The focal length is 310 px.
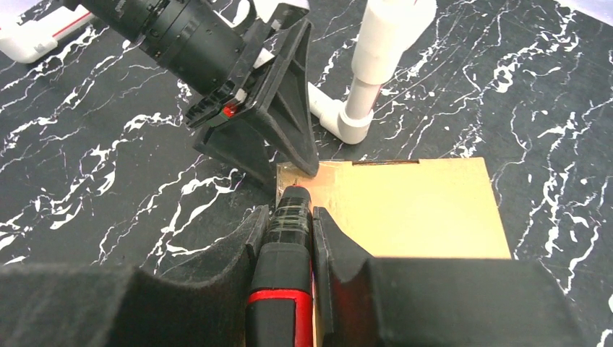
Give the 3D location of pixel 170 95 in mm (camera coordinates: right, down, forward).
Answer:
(-163, -97, 370)

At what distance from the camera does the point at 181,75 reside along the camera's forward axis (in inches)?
9.00

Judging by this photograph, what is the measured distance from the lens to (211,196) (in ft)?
1.064

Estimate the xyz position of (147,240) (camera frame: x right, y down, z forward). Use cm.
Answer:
(-15.7, 6.3, 30.6)

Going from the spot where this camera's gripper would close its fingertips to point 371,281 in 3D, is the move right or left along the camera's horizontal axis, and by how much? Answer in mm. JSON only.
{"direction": "right", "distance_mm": 16}

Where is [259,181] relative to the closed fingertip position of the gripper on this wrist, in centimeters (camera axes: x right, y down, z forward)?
(-3.9, -1.3, 15.6)

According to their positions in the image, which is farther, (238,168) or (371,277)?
(238,168)

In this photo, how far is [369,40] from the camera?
207 mm

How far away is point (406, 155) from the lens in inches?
13.66

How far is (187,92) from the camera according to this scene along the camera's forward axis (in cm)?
37.2

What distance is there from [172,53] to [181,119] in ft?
0.506

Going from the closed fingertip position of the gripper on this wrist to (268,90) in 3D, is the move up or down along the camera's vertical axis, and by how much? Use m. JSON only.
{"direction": "up", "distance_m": 0.075}

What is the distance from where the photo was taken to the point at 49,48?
0.382m

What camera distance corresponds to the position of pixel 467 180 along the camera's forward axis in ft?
0.879

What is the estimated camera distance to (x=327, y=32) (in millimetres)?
413

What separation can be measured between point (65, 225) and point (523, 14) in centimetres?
62.3

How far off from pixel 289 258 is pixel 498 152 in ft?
1.110

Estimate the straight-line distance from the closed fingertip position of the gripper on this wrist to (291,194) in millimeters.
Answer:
16

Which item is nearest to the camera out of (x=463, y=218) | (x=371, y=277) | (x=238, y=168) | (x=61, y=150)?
(x=371, y=277)

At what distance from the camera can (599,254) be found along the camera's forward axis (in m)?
0.310

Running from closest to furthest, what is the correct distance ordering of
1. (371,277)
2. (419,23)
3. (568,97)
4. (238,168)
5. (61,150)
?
1. (371,277)
2. (419,23)
3. (238,168)
4. (61,150)
5. (568,97)

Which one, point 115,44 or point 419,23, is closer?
point 419,23

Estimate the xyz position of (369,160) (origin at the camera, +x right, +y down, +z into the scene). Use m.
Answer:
(0.069, -0.017, 0.343)

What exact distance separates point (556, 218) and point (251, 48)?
0.344m

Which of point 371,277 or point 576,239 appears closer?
point 371,277

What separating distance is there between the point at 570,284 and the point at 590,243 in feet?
0.166

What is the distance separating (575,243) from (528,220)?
0.048 metres
